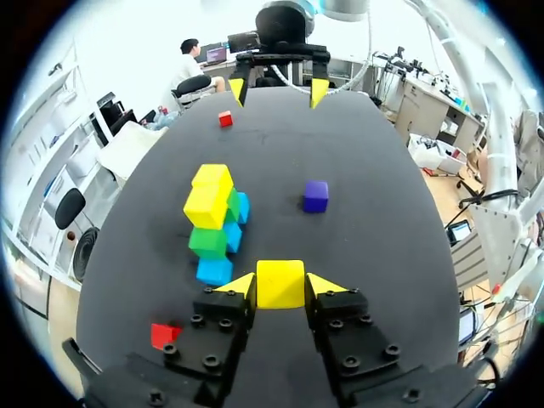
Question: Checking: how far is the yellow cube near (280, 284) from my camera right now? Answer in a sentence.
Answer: From the lens, the yellow cube near (280, 284) is about 105 mm away.

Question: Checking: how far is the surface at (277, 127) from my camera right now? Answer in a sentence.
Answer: From the lens, the surface at (277, 127) is about 391 mm away.

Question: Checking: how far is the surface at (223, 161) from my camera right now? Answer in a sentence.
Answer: From the lens, the surface at (223, 161) is about 328 mm away.

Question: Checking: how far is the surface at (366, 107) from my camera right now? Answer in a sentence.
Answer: From the lens, the surface at (366, 107) is about 465 mm away.

